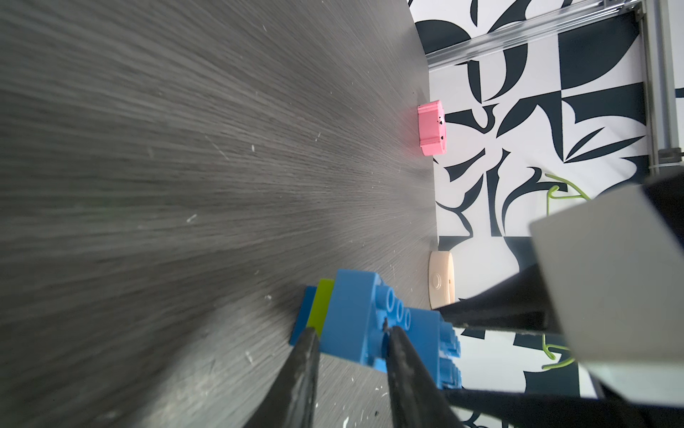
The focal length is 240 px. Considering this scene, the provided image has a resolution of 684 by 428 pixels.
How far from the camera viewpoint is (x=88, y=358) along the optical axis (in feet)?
0.211

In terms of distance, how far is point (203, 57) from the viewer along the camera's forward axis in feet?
0.318

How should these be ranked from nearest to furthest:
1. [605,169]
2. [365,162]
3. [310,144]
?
[310,144] → [365,162] → [605,169]

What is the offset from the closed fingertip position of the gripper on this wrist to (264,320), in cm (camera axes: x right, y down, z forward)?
(-4.1, 0.2, 2.2)

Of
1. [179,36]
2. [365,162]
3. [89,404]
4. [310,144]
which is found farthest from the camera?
[365,162]

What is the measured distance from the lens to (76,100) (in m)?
0.065

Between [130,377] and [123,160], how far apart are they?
0.061m

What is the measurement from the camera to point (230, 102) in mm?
107

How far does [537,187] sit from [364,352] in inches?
27.38

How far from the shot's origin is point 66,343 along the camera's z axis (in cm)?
6.1

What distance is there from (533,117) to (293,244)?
711 mm

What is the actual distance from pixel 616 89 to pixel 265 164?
78.6cm

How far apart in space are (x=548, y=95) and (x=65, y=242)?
0.811 meters

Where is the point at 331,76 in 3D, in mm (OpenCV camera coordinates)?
(-14, -95, 188)

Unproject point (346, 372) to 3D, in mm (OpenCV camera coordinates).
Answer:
(-2, 122, 186)

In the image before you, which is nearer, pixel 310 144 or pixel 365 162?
pixel 310 144

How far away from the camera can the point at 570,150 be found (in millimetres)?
563

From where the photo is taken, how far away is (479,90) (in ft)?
2.145

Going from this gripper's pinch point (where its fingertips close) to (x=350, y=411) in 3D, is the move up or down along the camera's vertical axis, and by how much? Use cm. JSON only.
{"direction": "down", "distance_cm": 10.1}

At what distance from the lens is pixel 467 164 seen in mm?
664

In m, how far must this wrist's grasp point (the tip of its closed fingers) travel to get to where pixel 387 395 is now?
0.222

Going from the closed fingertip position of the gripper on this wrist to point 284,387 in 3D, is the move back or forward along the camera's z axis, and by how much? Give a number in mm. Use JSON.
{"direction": "back", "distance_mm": 31}

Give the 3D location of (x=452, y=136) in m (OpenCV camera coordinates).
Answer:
(0.298, -0.184, 0.682)

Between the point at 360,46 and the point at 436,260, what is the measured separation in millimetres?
412

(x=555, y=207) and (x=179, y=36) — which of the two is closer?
(x=179, y=36)

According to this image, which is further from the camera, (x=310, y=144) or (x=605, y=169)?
(x=605, y=169)

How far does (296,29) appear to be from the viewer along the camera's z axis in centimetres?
15.1
